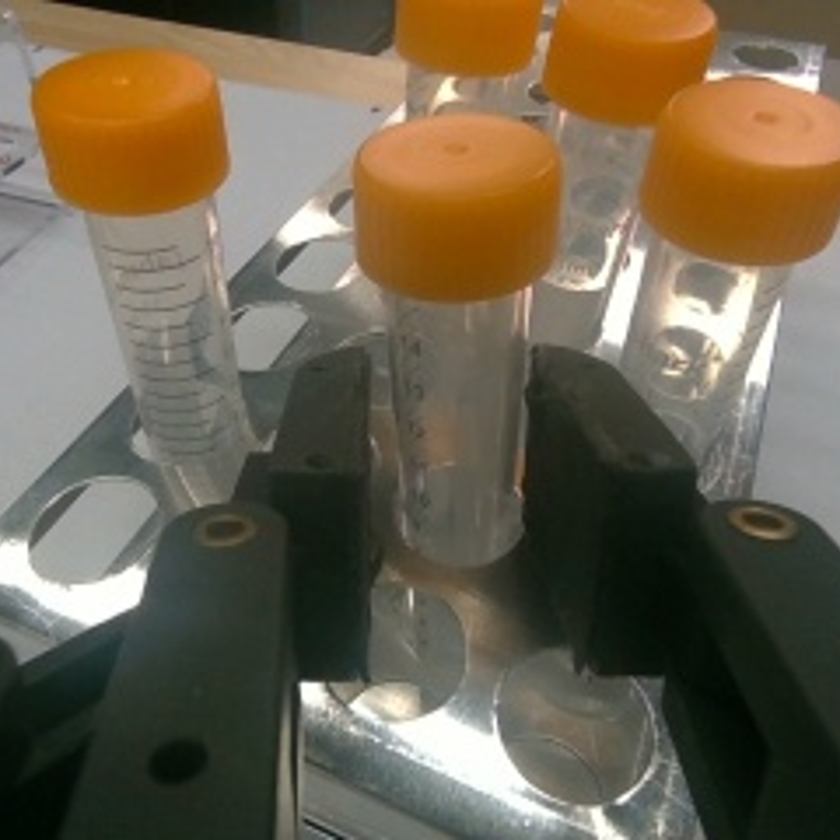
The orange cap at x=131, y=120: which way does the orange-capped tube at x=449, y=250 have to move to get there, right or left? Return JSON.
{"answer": "left"}
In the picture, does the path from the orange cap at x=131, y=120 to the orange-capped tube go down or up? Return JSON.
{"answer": "down"}
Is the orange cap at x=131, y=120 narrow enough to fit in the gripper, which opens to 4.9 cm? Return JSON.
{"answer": true}
